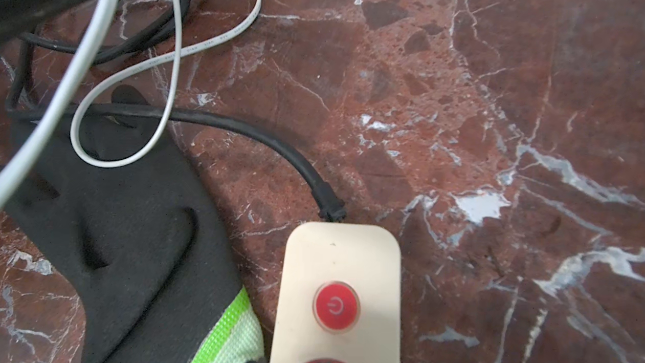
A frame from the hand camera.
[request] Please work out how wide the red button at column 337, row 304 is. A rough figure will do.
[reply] 17 millimeters
